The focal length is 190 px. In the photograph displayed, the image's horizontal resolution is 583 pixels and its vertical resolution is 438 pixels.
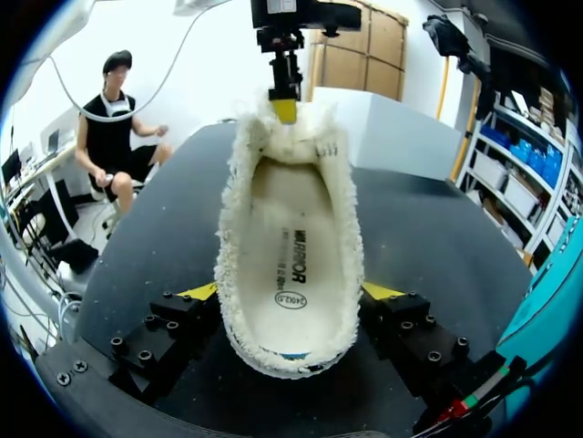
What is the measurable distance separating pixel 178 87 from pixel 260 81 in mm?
660

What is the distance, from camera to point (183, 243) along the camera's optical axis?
152 millimetres

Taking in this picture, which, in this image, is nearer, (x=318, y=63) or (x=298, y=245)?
(x=298, y=245)

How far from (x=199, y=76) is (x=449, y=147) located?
157.3cm

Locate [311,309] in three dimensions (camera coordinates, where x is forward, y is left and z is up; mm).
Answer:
(93, -11, -49)

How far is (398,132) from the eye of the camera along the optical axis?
0.970ft

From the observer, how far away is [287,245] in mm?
130

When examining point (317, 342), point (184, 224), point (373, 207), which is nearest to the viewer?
point (317, 342)

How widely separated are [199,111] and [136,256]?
4.908ft

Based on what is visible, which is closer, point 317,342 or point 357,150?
point 317,342

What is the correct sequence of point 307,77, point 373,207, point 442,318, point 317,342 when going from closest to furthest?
1. point 317,342
2. point 442,318
3. point 373,207
4. point 307,77

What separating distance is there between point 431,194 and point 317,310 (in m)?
0.34

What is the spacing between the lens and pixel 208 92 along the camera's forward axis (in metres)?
1.15

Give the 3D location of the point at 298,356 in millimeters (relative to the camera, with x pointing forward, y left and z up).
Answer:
(65, -3, -58)

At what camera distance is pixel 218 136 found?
43.2 cm

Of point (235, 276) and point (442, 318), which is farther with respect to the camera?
point (442, 318)

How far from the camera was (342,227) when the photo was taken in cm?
10.4

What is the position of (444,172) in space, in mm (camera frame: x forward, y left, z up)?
(366, -385, 109)

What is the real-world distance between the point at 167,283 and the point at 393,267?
0.626 feet

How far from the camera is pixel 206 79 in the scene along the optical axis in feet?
3.55

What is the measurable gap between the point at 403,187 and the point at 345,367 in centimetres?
29.9

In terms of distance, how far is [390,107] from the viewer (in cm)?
26.4

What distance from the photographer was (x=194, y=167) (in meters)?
0.28
